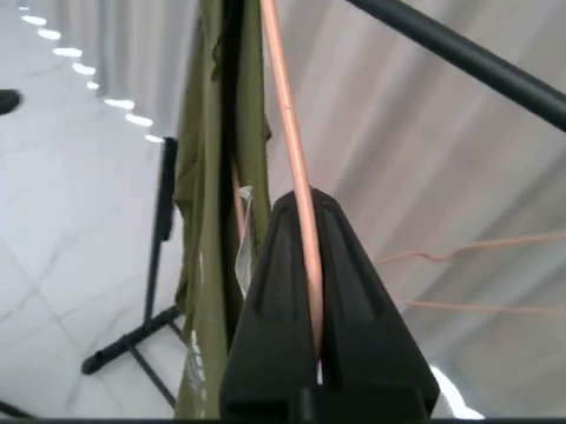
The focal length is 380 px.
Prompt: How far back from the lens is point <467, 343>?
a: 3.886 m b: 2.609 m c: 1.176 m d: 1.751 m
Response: c

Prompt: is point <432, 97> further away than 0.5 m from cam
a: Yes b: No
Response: a

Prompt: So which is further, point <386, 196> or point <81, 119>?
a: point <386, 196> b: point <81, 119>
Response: b

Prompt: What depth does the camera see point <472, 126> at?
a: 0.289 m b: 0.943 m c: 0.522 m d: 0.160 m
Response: b

